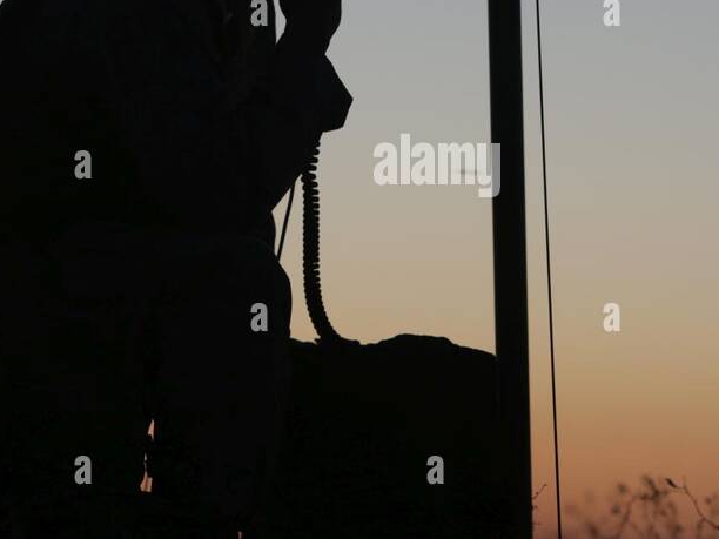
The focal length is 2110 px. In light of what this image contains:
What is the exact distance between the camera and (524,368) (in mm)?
5632

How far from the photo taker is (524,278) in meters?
5.67

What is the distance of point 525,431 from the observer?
5.41 m

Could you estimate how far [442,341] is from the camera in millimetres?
4802

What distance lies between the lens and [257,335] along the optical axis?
4.37 m

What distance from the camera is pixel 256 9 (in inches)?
187
